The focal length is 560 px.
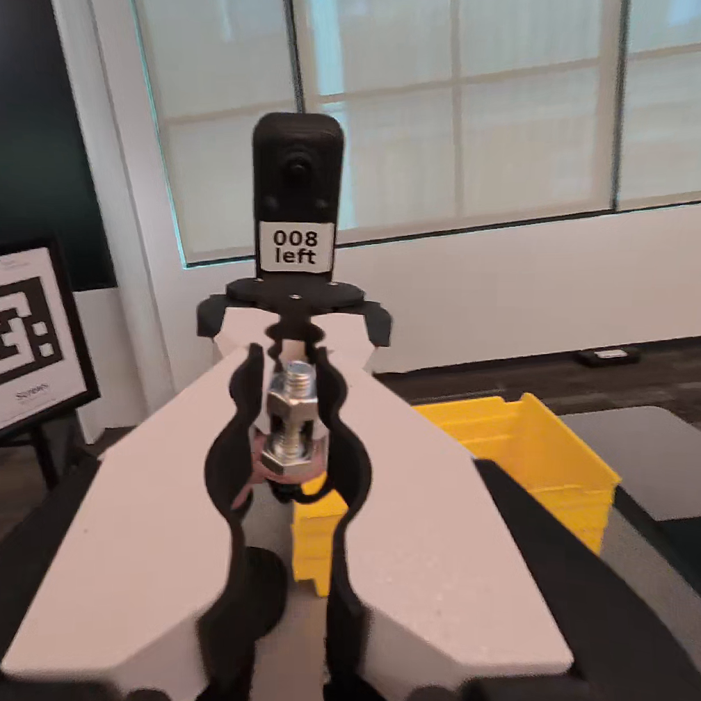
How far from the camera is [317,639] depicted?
47.4 centimetres

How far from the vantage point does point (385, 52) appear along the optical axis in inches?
112.16

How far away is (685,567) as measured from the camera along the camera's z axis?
535mm

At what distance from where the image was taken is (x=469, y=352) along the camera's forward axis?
3.209 metres

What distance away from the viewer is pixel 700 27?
116.46 inches

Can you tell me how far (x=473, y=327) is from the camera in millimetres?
3172

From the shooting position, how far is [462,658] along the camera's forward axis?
0.063 m

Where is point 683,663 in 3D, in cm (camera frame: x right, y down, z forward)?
(3.8, 3.6, 6.5)

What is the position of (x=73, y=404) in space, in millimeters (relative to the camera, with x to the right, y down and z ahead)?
(-507, 101, 963)

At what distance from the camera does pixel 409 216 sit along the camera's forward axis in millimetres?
3072

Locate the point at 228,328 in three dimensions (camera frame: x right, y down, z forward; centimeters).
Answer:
(-5.3, -0.8, 23.3)

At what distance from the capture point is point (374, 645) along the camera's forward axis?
2.67 inches
